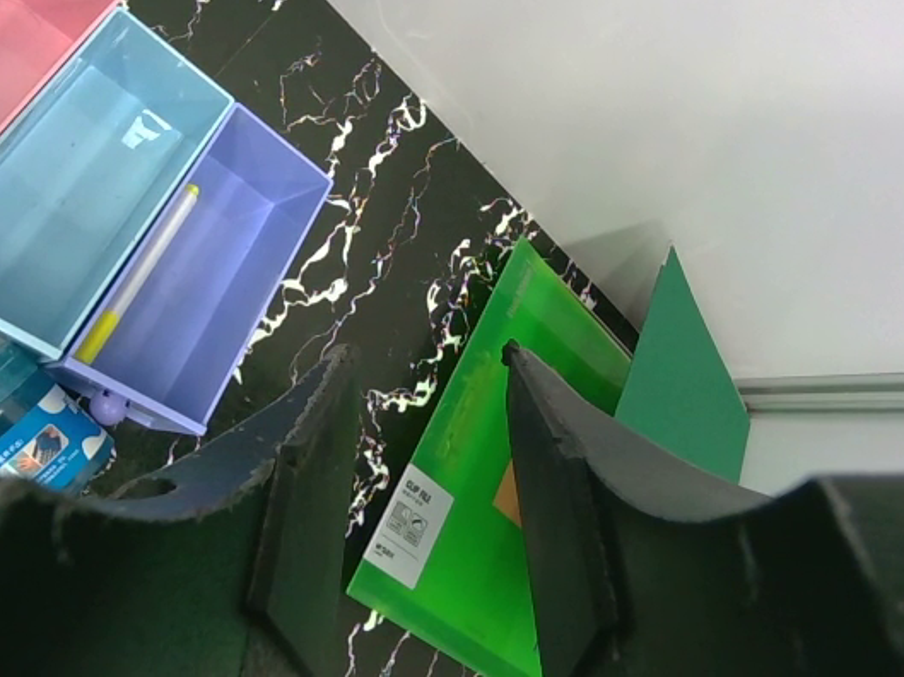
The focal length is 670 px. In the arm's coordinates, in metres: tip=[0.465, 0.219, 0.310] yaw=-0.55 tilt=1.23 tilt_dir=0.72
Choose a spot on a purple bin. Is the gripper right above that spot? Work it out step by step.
Purple bin: pixel (170, 356)
Where the gripper would land: (143, 406)
Offset right in the picture ≈ 0.032 m
Offset up in the picture ≈ 0.034 m
Picture right, in the arm's axes = (cos(yaw), sin(yaw)) = (cos(-0.55), sin(-0.55)) = (0.853, -0.523)
Picture up, in the arm's axes = (-sin(yaw), cos(yaw)) = (0.523, 0.853)
Move = offset right · picture right + offset up · picture up = 0.032 · (0.853, -0.523) + 0.034 · (0.523, 0.853) = (0.045, 0.012) m
Goal = tip + move = (0.465, 0.219) + (0.045, 0.012) = (0.510, 0.231) m
Distance to move = √(0.045² + 0.012²) = 0.047 m
Lined up (within 0.02 m)? 0.047 ≥ 0.02, so no
